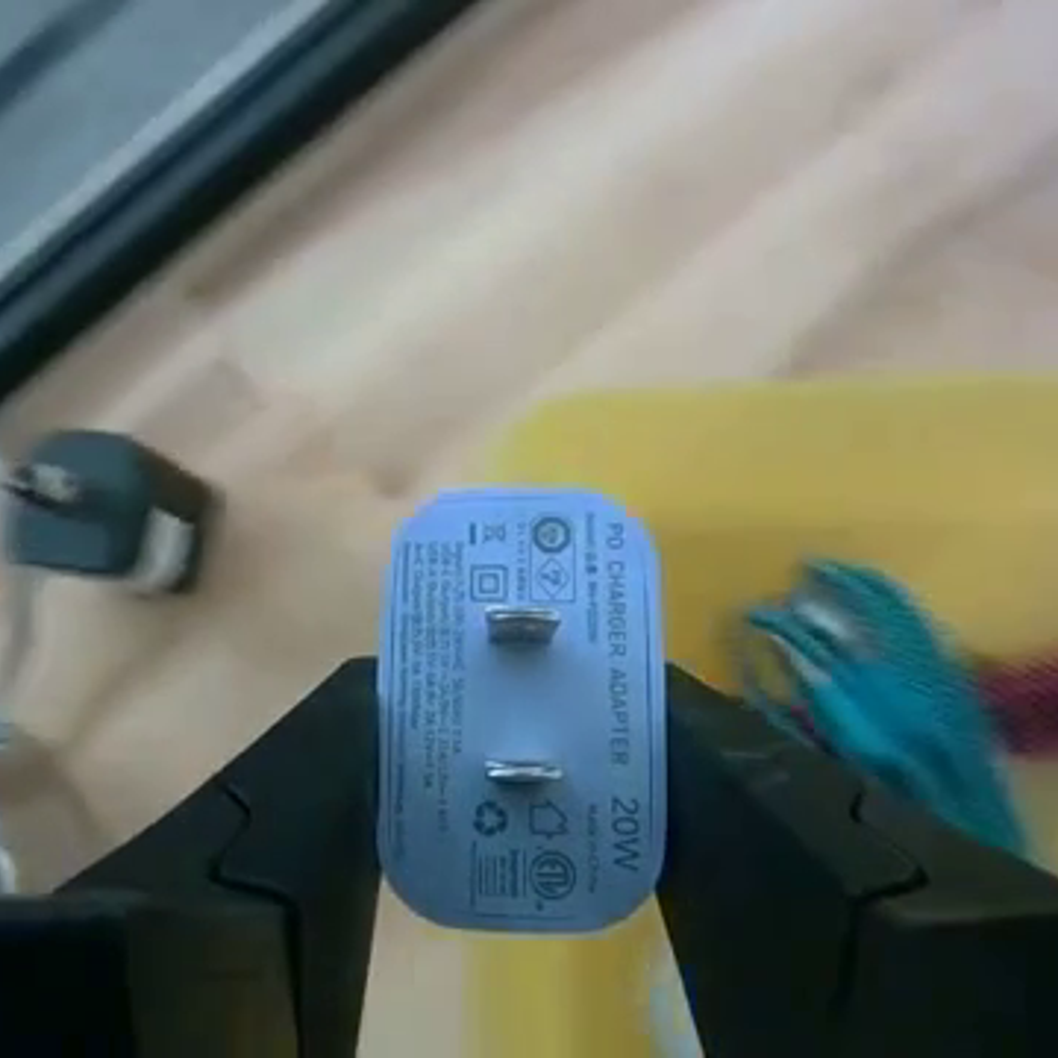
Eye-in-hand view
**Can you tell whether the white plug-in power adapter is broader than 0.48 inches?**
yes

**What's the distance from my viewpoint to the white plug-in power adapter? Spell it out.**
four inches

